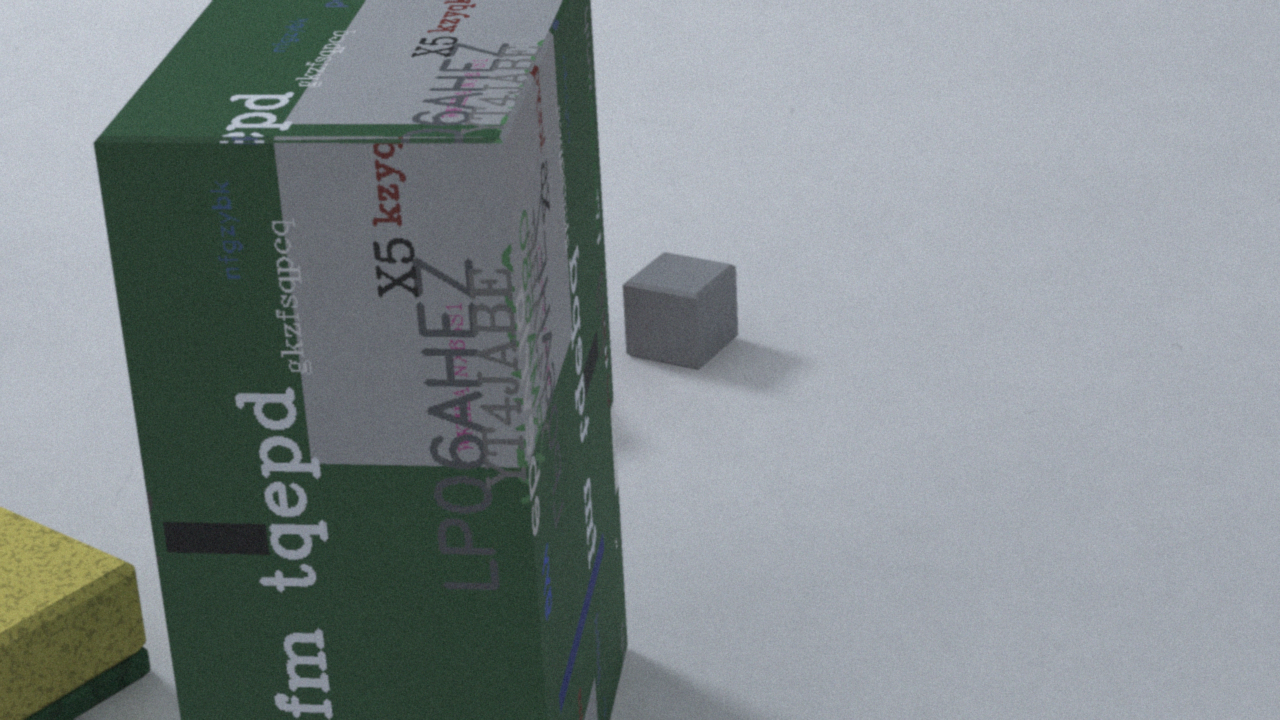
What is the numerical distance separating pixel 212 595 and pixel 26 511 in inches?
7.37

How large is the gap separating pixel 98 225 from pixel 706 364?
0.695ft

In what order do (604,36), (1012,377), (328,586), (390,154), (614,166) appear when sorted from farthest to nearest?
(604,36) → (614,166) → (1012,377) → (328,586) → (390,154)

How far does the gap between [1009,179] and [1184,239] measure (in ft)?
0.215

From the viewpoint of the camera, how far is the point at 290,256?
416mm

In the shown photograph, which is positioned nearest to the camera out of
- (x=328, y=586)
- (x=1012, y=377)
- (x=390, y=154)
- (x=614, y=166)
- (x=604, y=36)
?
(x=390, y=154)

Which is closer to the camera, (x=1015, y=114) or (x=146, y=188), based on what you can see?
(x=146, y=188)

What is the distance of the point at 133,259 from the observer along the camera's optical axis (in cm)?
41.9

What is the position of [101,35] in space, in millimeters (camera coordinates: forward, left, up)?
(934, 195, 118)

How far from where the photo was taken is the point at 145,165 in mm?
411

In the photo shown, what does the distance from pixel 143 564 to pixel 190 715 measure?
0.140 meters

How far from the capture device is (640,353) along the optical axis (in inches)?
26.62

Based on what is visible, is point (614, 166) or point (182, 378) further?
point (614, 166)

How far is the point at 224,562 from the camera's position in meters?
0.444

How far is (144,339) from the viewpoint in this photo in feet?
1.397

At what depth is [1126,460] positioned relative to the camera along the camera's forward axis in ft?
2.023

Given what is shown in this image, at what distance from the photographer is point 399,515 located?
1.427 ft

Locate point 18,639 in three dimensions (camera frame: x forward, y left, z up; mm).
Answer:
(519, 125, -56)

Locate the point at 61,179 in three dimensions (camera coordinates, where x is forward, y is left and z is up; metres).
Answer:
(0.810, 0.182, 0.057)

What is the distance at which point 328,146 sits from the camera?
0.406 m

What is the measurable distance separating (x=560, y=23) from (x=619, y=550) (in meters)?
0.130

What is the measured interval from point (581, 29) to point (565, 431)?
0.075 meters

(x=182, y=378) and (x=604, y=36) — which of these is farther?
(x=604, y=36)
